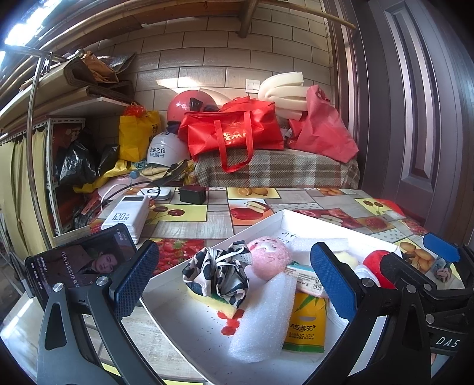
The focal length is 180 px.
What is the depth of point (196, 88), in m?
0.895
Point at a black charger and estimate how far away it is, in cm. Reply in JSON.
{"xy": [193, 194], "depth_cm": 46.8}
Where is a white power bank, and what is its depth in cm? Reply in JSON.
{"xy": [127, 216], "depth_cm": 28.7}
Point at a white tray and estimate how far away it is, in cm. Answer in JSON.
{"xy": [275, 218], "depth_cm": 33.7}
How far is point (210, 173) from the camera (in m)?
0.715
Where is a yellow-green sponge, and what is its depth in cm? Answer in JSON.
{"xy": [212, 302], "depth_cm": 16.5}
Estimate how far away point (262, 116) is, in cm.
64.5
